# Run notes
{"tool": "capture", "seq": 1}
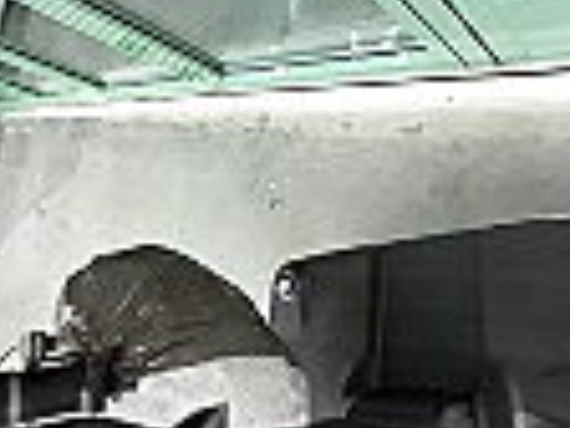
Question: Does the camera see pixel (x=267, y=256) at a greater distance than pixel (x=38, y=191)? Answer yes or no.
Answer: No

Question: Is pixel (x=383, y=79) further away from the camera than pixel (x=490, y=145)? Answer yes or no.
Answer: Yes

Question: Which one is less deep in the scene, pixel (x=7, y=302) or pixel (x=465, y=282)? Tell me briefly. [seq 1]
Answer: For pixel (x=7, y=302) versus pixel (x=465, y=282), closer to the camera is pixel (x=465, y=282).

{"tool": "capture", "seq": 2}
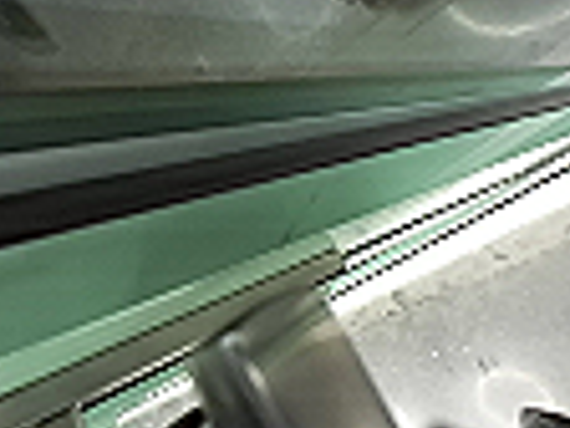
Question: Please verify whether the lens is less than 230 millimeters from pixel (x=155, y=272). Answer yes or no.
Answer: Yes

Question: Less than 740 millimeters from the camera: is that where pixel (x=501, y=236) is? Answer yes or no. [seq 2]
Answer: No

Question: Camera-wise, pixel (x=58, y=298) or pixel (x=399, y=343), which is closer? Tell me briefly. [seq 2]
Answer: Of pixel (x=399, y=343) and pixel (x=58, y=298), the one nearer the lens is pixel (x=58, y=298).

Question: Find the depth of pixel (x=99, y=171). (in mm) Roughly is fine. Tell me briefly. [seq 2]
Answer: Seen from the camera, pixel (x=99, y=171) lies at a depth of 117 millimeters.

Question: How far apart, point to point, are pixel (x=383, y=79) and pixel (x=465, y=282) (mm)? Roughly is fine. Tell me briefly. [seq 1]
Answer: The straight-line distance between pixel (x=383, y=79) and pixel (x=465, y=282) is 652 millimeters.

